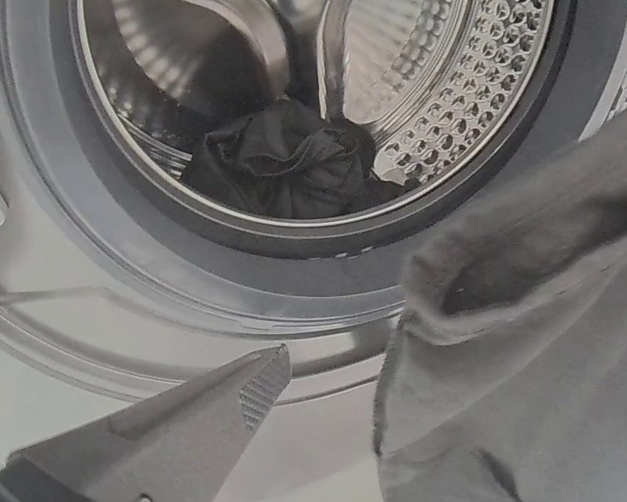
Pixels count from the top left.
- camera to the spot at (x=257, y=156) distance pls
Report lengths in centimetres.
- ~29.3 centimetres
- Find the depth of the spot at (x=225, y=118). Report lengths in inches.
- ~16.7 inches
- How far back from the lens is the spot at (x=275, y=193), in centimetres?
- ~31.2 centimetres
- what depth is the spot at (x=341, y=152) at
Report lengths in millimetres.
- ~327 millimetres
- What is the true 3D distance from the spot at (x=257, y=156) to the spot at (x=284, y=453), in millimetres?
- ~255 millimetres
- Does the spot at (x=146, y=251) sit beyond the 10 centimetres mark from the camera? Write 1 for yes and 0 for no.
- 1
